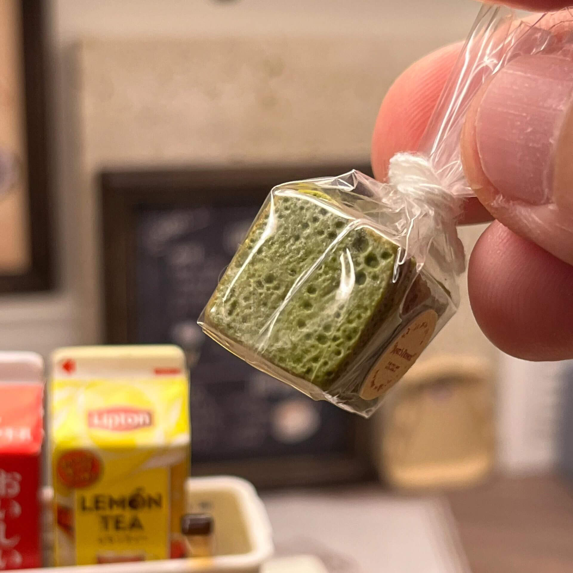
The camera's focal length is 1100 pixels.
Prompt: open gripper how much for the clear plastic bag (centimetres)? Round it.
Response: 2

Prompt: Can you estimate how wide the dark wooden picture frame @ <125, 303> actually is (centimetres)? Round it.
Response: 6

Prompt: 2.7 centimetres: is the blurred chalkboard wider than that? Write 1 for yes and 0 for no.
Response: 1

